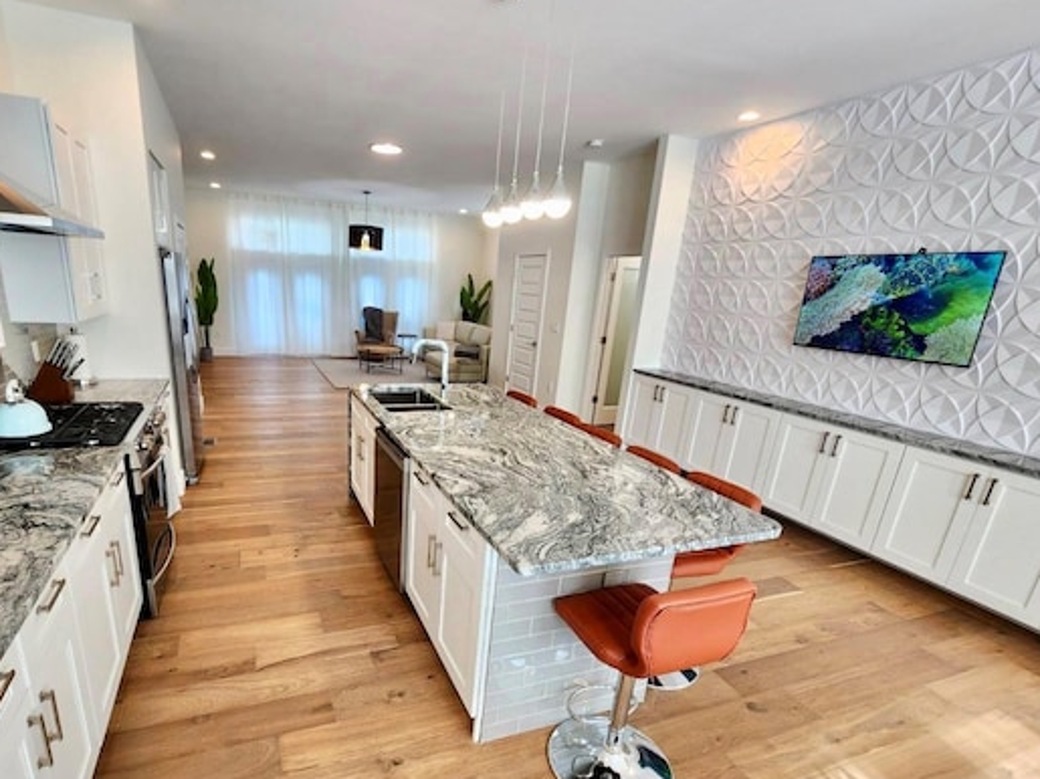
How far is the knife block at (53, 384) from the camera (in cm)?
255.9
